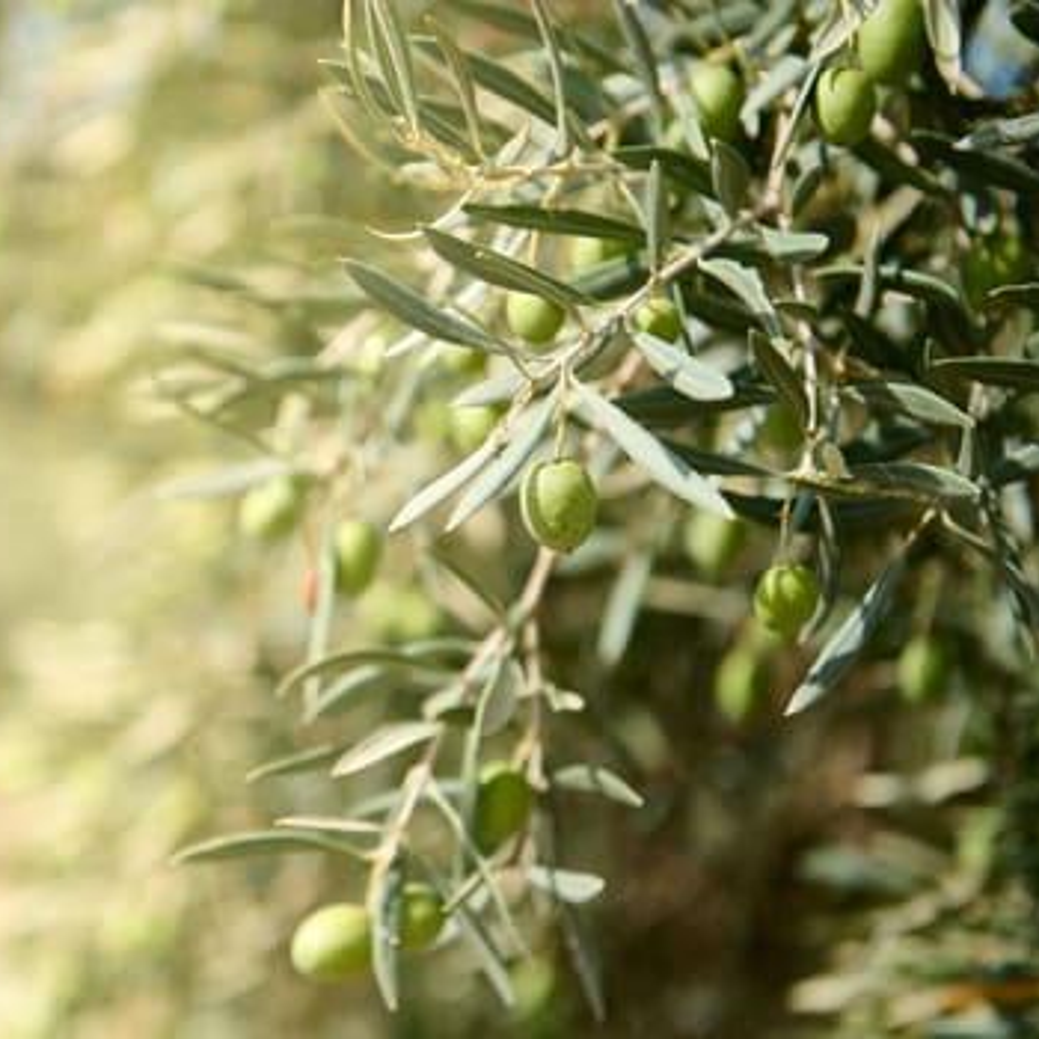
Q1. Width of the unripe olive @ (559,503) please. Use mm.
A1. 18

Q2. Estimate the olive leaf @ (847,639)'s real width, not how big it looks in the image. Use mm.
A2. 8

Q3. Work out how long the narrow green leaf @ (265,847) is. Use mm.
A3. 51

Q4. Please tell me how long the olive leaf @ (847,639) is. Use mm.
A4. 49

